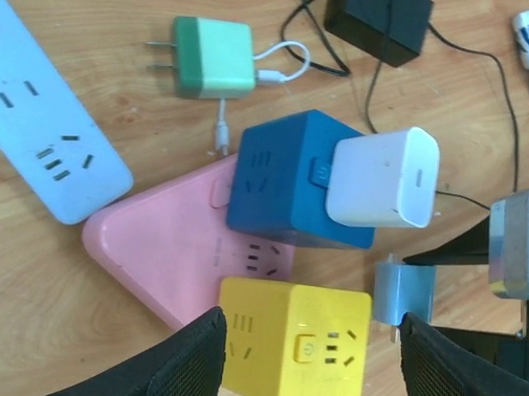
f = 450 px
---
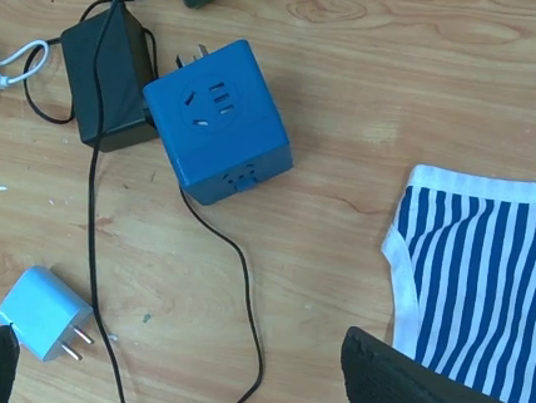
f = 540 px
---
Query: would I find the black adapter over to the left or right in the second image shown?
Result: left
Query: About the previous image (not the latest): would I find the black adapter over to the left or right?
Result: right
